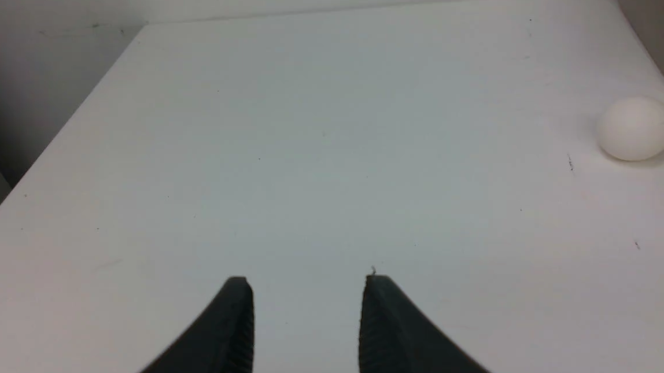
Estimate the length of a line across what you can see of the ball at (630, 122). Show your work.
Physical span ≈ 3.8 cm
Edge pixels: (630, 98), (630, 161)
Span in pixels = 161 − 98 = 63 px
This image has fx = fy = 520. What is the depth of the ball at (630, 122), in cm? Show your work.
Distance = focal length × physical span ÷ span in pixels = 520 × 3.8 ÷ 63 = 31.4 cm
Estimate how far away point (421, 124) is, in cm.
37.5
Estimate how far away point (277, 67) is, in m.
0.469
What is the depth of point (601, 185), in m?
0.308
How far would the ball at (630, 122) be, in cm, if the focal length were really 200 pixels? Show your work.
Distance = focal length × physical span ÷ span in pixels = 200 × 3.8 ÷ 63 = 12.1 cm
